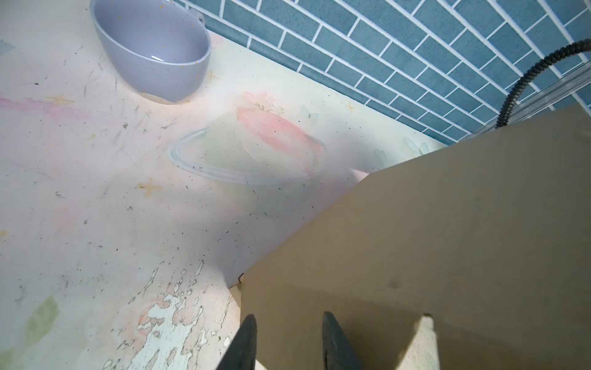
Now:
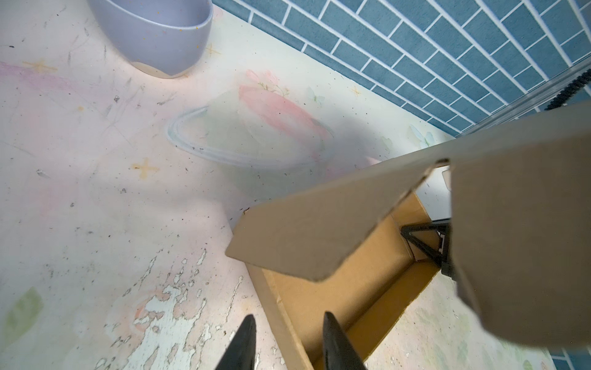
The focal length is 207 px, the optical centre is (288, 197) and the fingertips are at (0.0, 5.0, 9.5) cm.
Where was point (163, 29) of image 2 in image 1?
[166, 66]
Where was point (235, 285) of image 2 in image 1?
[229, 294]
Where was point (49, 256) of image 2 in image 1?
[65, 268]
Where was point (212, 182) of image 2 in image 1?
[210, 198]
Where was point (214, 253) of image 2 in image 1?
[211, 264]
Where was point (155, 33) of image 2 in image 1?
[159, 70]
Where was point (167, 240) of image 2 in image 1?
[168, 252]
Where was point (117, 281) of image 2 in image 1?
[123, 290]
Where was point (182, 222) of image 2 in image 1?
[182, 236]
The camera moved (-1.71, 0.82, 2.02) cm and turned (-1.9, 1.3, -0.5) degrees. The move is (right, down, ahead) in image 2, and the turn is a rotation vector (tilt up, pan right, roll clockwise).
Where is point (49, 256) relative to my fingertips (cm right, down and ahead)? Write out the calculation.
Same point in image 1: (65, 268)
Lens distortion: small
Without the rotation = (65, 268) rotated by (1.9, -1.3, 0.5) degrees = (56, 260)
Disparity in x = 56 - 49 = 7 px, too small to triangulate
Depth by eye ≈ 16.1 cm
Right of the camera ≈ -18.7 cm
Down from the camera ≈ 4.2 cm
Offset = (right, down, depth) - fingertips = (-18.7, 4.2, 16.1) - (0.0, 5.0, 9.5) = (-18.7, -0.8, 6.6) cm
If I closed now, would that point be between the fingertips? no
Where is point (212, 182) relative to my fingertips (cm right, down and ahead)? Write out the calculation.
Same point in image 1: (210, 198)
Lens distortion: small
Without the rotation = (210, 198) rotated by (1.9, -1.3, 0.5) degrees = (205, 190)
Disparity in y = 190 - 182 = 8 px, too small to triangulate
Depth by eye ≈ 24.5 cm
Right of the camera = (x - centre x) * depth / focal length = (212 - 288) * 24.5 / 207 = -9.0 cm
Down from the camera = (y - centre y) * depth / focal length = (182 - 197) * 24.5 / 207 = -1.8 cm
Offset = (right, down, depth) - fingertips = (-9.0, -1.8, 24.5) - (0.0, 5.0, 9.5) = (-9.0, -6.8, 15.0) cm
If I closed now, would that point be between the fingertips? no
